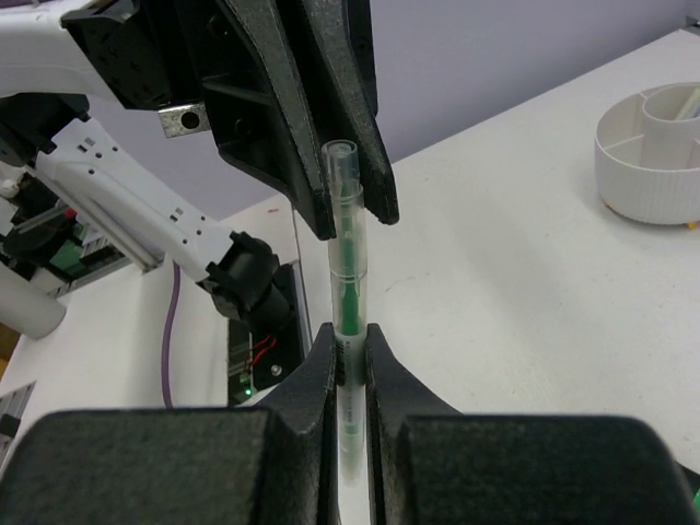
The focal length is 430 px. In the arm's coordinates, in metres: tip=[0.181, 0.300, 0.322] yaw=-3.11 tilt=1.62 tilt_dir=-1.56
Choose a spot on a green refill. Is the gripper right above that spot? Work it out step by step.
Green refill: at (348, 273)
Spot straight below the gripper: (494, 521)
Gap right in the picture ≈ 0.014 m, after correcting for the viewing angle (in raw pixels, the point is left of the landing spot)
Gap up in the picture ≈ -0.012 m, after correcting for the viewing angle (in raw pixels, the point is above the landing spot)
Picture right, in the arm's axes = (cos(yaw), sin(yaw)) = (cos(-3.11), sin(-3.11)) = (-1.000, -0.032)
Picture up, in the arm's axes = (-sin(yaw), cos(yaw)) = (0.032, -1.000)
Move = gap right × picture right + gap up × picture up = 0.014 × (-1.000, -0.032) + (-0.012) × (0.032, -1.000) = (-0.014, 0.012) m
Goal = tip + move = (0.181, 0.300) + (-0.014, 0.012) = (0.167, 0.312) m
Length of the move = √((-0.014)² + 0.012²) = 0.018 m
Lined up (within 0.02 m)? 0.018 < 0.02, so yes
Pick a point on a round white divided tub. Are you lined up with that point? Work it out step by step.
Round white divided tub: at (645, 181)
Spot straight below the gripper: (494, 521)
Gap right in the picture ≈ 0.218 m
Gap up in the picture ≈ 0.265 m
Picture right, in the arm's axes = (cos(yaw), sin(yaw)) = (cos(-3.11), sin(-3.11)) = (-1.000, -0.032)
Picture up, in the arm's axes = (-sin(yaw), cos(yaw)) = (0.032, -1.000)
Move = gap right × picture right + gap up × picture up = 0.218 × (-1.000, -0.032) + 0.265 × (0.032, -1.000) = (-0.210, -0.272) m
Goal = tip + move = (0.181, 0.300) + (-0.210, -0.272) = (-0.029, 0.028) m
Length of the move = √((-0.210)² + (-0.272)²) = 0.344 m
Lined up (within 0.02 m)? 0.344 ≥ 0.02, so no
